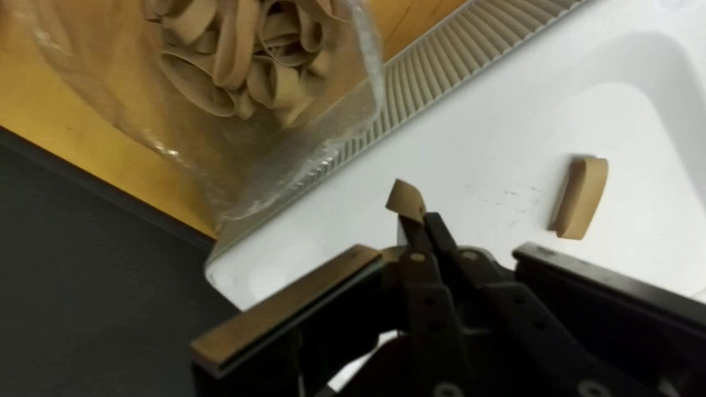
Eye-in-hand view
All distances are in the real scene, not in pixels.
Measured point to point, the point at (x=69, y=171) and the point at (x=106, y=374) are 0.292 m apart.
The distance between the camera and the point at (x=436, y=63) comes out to 0.281 m.
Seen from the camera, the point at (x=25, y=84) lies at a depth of 0.432 m.
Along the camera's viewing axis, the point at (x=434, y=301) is 0.096 m out.
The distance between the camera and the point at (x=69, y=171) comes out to 0.485 m.
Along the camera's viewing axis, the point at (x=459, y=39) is 0.288 m out.
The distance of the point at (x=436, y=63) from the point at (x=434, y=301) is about 0.223 m.
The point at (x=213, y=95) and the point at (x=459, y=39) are 0.174 m apart.
